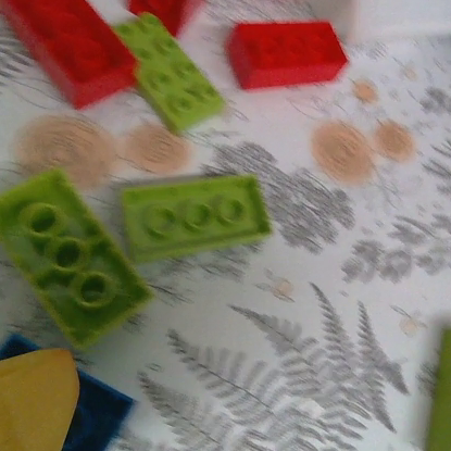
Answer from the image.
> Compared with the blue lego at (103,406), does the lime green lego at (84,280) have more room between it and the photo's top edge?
no
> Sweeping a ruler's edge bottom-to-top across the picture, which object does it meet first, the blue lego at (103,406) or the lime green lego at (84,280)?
the blue lego
